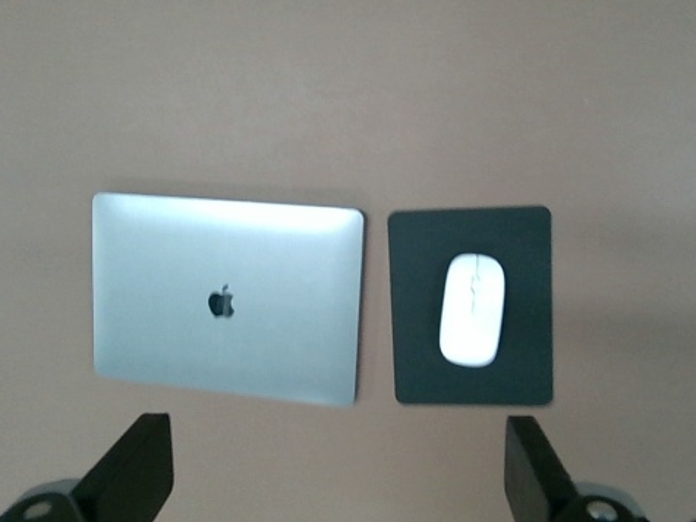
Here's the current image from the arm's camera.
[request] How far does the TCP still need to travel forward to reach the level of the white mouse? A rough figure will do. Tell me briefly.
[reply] 40 cm in the pointing direction.
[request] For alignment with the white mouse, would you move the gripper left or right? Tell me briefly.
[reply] Right!
